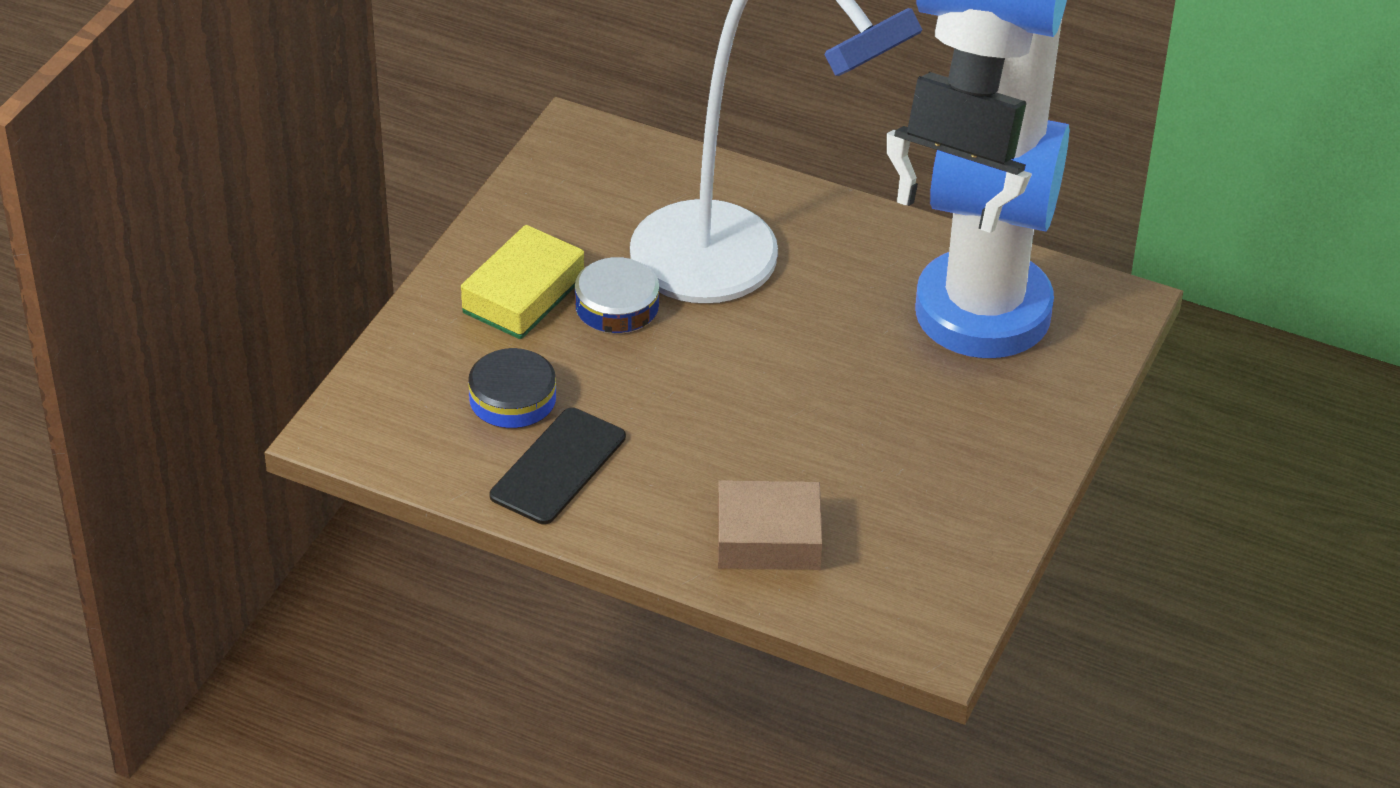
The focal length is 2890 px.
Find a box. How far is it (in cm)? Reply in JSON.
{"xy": [769, 525], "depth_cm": 268.1}
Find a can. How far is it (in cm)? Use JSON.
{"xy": [617, 295], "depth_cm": 290.8}
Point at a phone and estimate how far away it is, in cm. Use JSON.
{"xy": [557, 465], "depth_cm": 277.3}
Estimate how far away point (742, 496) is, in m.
2.708
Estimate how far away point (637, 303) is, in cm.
290.0
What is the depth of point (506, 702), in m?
3.377
